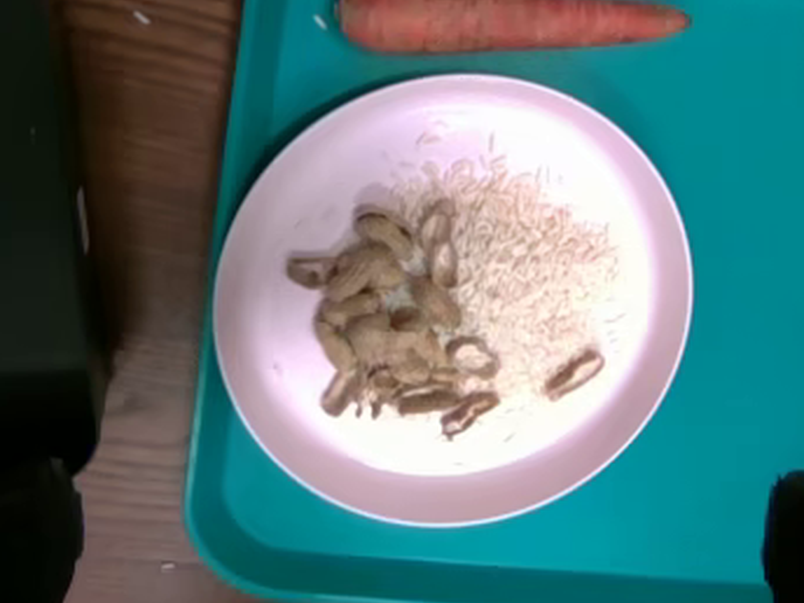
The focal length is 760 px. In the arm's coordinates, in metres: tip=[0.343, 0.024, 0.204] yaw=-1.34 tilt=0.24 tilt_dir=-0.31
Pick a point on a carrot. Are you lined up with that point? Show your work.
Carrot: pixel (410, 10)
Going straight down, the gripper lands at: (357, 189)
Gap right in the picture ≈ 0.018 m
Gap up in the picture ≈ 0.065 m
Picture right, in the arm's axes = (cos(yaw), sin(yaw)) = (cos(-1.34), sin(-1.34)) = (0.229, -0.973)
Picture up, in the arm's axes = (-sin(yaw), cos(yaw)) = (0.973, 0.229)
Move = gap right × picture right + gap up × picture up = 0.018 × (0.229, -0.973) + 0.065 × (0.973, 0.229) = (0.067, -0.003) m
New position = tip + move = (0.343, 0.024) + (0.067, -0.003) = (0.410, 0.021) m
Distance to move = √(0.067² + (-0.003)²) = 0.067 m
Lined up (within 0.02 m)? 0.067 ≥ 0.02, so no
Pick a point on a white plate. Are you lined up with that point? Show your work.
White plate: pixel (400, 475)
Going straight down, the gripper lands at: (357, 189)
Gap right in the picture ≈ 0.018 m
Gap up in the picture ≈ -0.125 m
Picture right, in the arm's axes = (cos(yaw), sin(yaw)) = (cos(-1.34), sin(-1.34)) = (0.229, -0.973)
Picture up, in the arm's axes = (-sin(yaw), cos(yaw)) = (0.973, 0.229)
Move = gap right × picture right + gap up × picture up = 0.018 × (0.229, -0.973) + (-0.125) × (0.973, 0.229) = (-0.118, -0.046) m
New position = tip + move = (0.343, 0.024) + (-0.118, -0.046) = (0.225, -0.022) m
Distance to move = √((-0.118)² + (-0.046)²) = 0.127 m
Lined up (within 0.02 m)? 0.127 ≥ 0.02, so no
